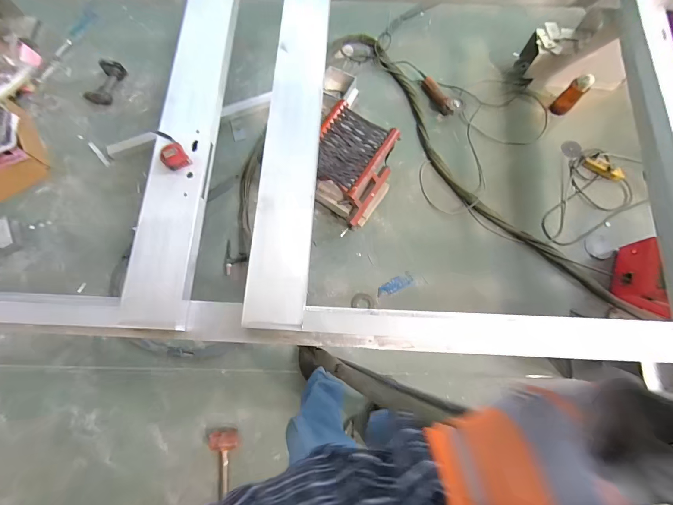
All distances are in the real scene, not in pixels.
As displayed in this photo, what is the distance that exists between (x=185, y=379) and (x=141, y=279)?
667mm

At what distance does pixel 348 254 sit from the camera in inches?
54.73

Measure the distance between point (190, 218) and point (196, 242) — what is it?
6.5cm

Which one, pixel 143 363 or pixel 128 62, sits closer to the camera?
pixel 143 363

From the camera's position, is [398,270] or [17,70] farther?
[17,70]

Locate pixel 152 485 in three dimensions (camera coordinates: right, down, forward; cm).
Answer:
(-67.4, 85.1, 115.4)

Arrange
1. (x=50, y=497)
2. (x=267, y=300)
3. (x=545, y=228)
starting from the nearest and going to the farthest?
(x=267, y=300) < (x=50, y=497) < (x=545, y=228)

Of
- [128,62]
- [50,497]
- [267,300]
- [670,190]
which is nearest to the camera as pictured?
[267,300]

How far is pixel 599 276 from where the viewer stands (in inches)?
53.06

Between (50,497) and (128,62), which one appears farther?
(128,62)

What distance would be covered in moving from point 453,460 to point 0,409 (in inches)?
68.67

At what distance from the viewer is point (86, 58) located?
1.682 meters

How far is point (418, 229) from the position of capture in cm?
140.3

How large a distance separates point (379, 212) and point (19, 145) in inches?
64.84

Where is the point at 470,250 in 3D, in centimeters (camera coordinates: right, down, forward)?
(58.1, -1.0, 137.4)

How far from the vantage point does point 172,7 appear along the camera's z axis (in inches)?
71.66

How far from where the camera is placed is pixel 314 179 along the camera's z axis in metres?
0.882

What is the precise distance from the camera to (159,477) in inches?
45.90

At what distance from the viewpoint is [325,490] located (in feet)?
0.709

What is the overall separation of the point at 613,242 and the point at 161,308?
5.772ft

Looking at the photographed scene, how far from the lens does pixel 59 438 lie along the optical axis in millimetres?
1167

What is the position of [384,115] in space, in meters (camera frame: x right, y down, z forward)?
(0.248, -0.712, 1.643)

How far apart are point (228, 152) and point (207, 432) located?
1.254 metres
